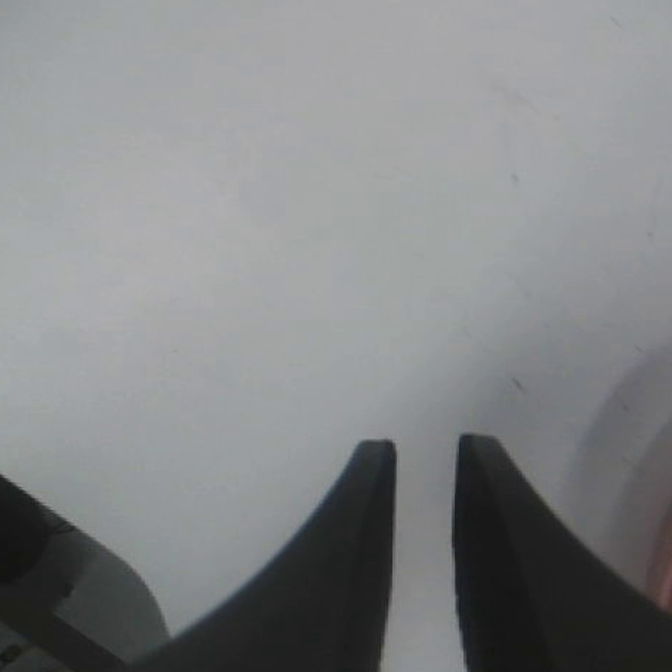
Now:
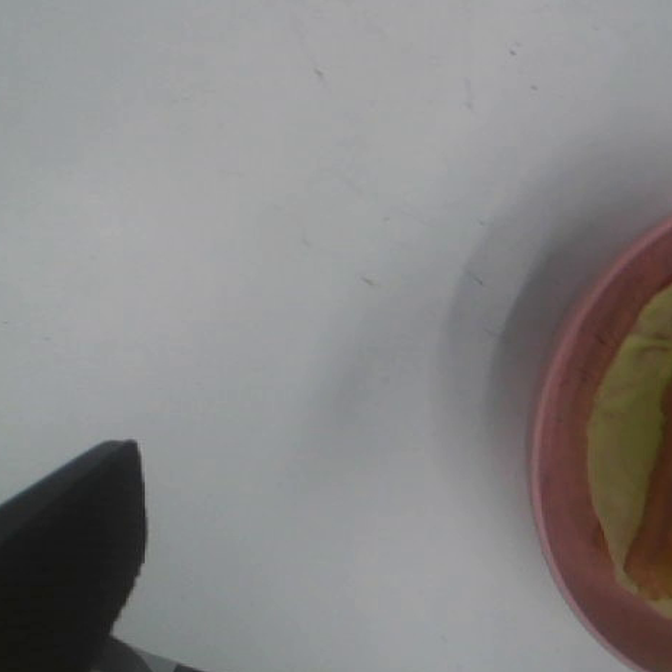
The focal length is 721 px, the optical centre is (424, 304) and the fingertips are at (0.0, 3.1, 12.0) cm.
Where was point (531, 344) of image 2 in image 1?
[663, 481]
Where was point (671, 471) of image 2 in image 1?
out of view
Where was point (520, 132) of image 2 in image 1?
out of view
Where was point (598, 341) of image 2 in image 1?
out of view
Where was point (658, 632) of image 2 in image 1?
out of view
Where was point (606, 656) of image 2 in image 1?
out of view
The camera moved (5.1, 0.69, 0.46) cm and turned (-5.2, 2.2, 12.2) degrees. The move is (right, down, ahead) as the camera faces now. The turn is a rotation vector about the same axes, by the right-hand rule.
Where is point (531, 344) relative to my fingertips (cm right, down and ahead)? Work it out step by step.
In image 1: (663, 481)
Lens distortion: small
Without the rotation = (663, 481) rotated by (5.2, -2.2, -12.2) degrees = (654, 362)
Parallax in x = 654 − 531 = 123 px
Pixels from centre = 654 − 424 = 230 px
Depth = (focal length × move right − pixels from centre × move ahead) ÷ parallax = (721 × 5.1 − 230 × 0.46) ÷ 123 = (3677.1 − 105.8) ÷ 123 = 3571.3 ÷ 123 = 29.0 cm
Right of the camera = (x − centre x) × depth ÷ focal length = (531 − 424) × 29.0 ÷ 721 = 4.3 cm
Down from the camera = (y − centre y) × depth ÷ focal length = (344 − 304) × 29.0 ÷ 721 = 1.6 cm
Offset = (right, down, depth) − fingertips = (4.3, 1.6, 29.0) − (0.0, 3.1, 12.0) = (4.3, -1.5, 17.0) cm
Would closing now pinch that exact spot? no
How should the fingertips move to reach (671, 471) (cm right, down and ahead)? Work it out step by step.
In image 1: out of view, so can't triangulate
Estimated depth ≈ 27.3 cm
Right of the camera = (x − centre x) × depth ÷ focal length = (671 − 424) × 27.3 ÷ 721 = 9.4 cm
Down from the camera = (y − centre y) × depth ÷ focal length = (471 − 304) × 27.3 ÷ 721 = 6.3 cm
Offset = (right, down, depth) − fingertips = (9.4, 6.3, 27.3) − (0.0, 3.1, 12.0) = (9.4, 3.2, 15.3) cm
Would closing now pinch that exact spot? no
